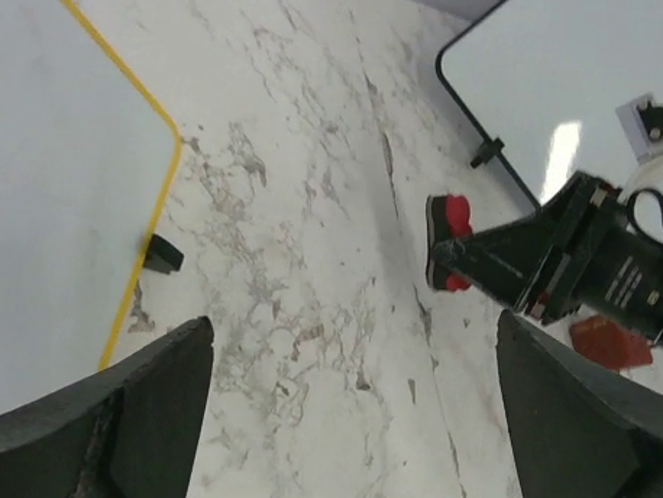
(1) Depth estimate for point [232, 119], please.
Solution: 47.9cm
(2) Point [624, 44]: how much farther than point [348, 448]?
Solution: 19.1cm
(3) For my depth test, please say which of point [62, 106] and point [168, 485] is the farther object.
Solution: point [62, 106]
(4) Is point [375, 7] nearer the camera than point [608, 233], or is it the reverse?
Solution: point [608, 233]
